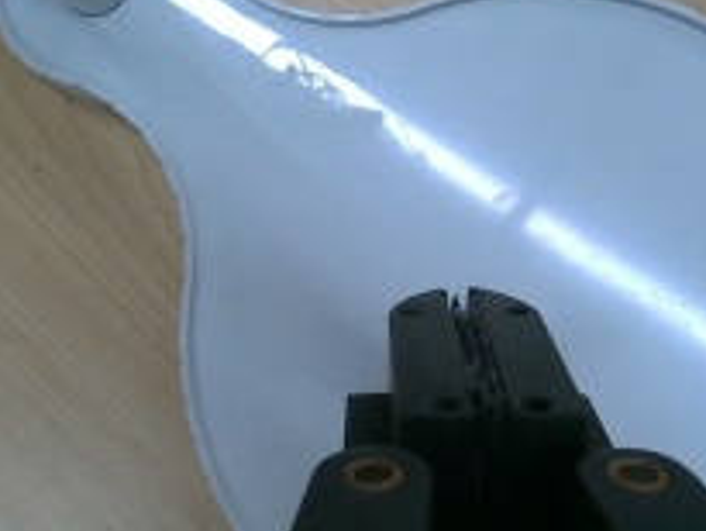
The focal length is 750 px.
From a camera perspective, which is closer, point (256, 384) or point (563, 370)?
point (563, 370)

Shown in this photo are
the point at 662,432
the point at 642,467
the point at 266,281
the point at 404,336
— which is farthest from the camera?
the point at 266,281

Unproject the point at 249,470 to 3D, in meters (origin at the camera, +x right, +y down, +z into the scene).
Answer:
(-0.025, 0.050, 0.182)

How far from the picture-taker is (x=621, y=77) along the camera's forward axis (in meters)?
0.176

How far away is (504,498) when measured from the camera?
0.079 m

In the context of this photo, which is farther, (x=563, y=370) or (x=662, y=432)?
(x=662, y=432)

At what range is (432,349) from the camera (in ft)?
0.313

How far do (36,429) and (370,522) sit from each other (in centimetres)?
17.0

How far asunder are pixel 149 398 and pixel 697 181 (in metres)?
0.149

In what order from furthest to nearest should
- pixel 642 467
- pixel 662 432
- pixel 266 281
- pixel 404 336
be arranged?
pixel 266 281
pixel 662 432
pixel 404 336
pixel 642 467

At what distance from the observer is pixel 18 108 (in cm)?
21.9

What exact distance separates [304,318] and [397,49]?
70 mm

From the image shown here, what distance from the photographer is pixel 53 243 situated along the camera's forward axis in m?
0.212

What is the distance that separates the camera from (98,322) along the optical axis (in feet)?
0.680

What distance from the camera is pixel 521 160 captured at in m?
0.180

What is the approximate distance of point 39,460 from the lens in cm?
20.7

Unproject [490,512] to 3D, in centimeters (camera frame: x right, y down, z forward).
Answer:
(1.5, 2.7, 8.0)

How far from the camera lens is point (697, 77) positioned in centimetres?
17.3

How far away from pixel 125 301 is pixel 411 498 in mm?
154

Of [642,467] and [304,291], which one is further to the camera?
[304,291]

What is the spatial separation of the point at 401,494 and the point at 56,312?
16.6 centimetres

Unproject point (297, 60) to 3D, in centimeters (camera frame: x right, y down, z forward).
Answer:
(-1.3, -5.1, 19.2)

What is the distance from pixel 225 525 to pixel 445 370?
127 millimetres
